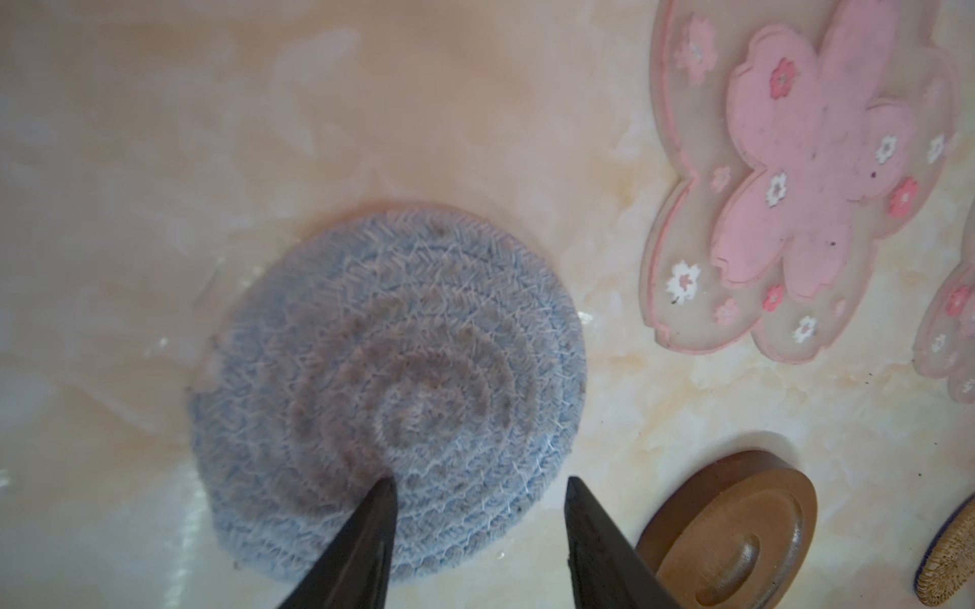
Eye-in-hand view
the grey woven coaster located at <390, 369> camera range (cm): 9
gripper aim correction toward the grey woven coaster located at <390, 369> (cm; use signs: + is right and down): [-2, -3]
